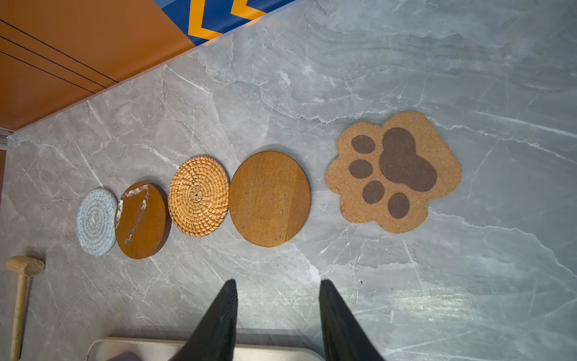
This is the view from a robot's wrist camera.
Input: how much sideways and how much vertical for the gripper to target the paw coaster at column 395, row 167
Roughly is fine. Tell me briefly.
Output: Adjust 12 centimetres to the right and 0 centimetres up.
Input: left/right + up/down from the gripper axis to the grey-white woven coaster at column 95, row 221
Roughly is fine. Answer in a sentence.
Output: The gripper should go 33 centimetres to the left and 13 centimetres down.
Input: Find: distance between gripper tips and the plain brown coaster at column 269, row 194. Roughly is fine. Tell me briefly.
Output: 16 centimetres away.
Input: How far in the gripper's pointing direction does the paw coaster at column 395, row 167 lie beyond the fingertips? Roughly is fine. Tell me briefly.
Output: Around 13 centimetres forward.
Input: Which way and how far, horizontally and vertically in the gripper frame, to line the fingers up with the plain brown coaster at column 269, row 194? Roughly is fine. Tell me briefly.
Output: Go 2 centimetres to the left and 4 centimetres down.
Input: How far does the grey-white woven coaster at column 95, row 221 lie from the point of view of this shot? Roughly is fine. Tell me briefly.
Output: Looks like 35 centimetres.
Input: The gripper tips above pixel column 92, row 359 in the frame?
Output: Yes.
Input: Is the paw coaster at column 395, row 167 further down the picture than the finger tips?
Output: No.
